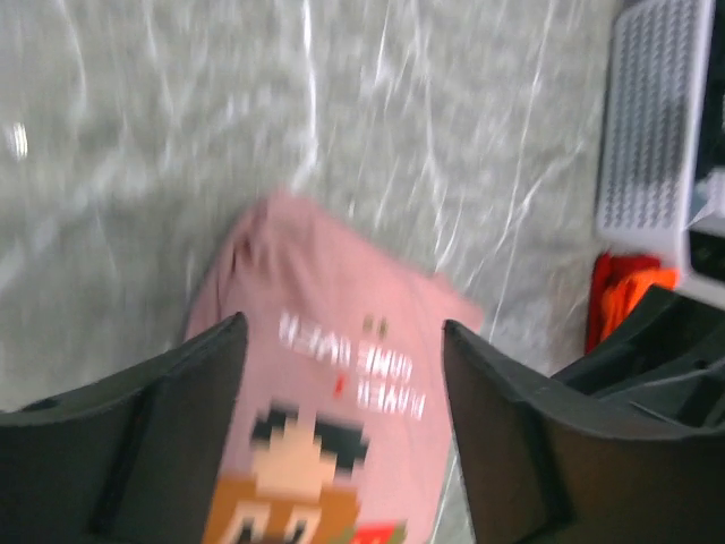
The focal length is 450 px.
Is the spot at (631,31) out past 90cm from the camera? no
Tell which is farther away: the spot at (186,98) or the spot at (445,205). The spot at (445,205) is the more distant one.
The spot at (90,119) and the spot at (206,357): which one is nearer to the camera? the spot at (206,357)
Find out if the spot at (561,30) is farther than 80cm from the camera no
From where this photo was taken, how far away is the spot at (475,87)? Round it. I'd say 37cm.
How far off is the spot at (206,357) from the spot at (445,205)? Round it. ~28cm
